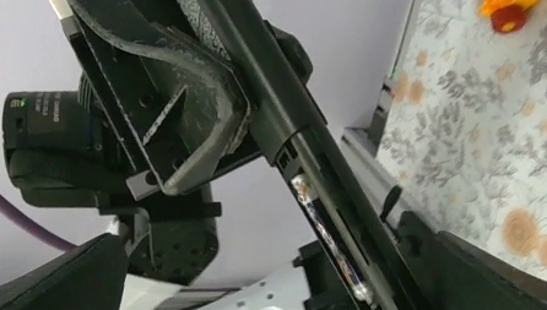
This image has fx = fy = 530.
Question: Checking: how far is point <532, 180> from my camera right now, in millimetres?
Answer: 434 millimetres

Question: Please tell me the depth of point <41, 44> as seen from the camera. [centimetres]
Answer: 63.0 centimetres

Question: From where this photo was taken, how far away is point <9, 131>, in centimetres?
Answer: 28.7 centimetres

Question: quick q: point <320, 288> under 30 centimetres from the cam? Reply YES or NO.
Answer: NO

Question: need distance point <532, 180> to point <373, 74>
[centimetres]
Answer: 35.5 centimetres

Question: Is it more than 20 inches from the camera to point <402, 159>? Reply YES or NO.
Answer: YES

